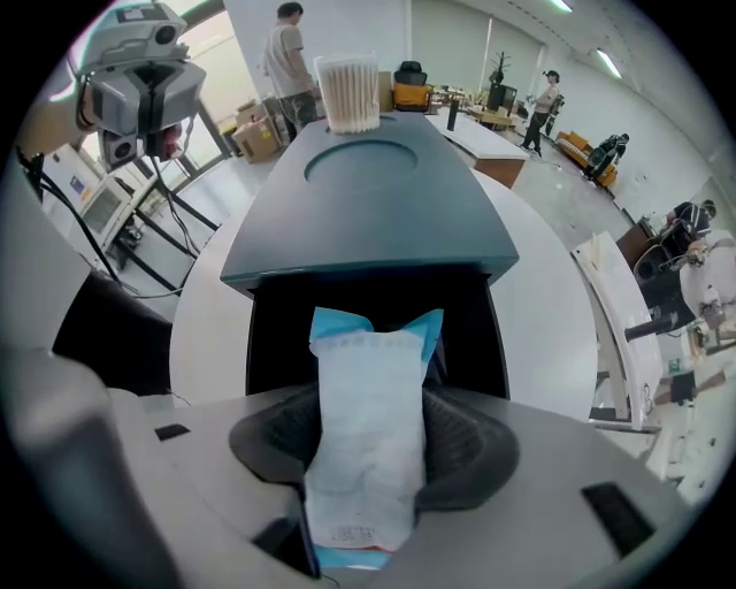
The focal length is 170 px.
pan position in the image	not visible
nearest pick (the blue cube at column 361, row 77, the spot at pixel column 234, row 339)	no blue cube in view
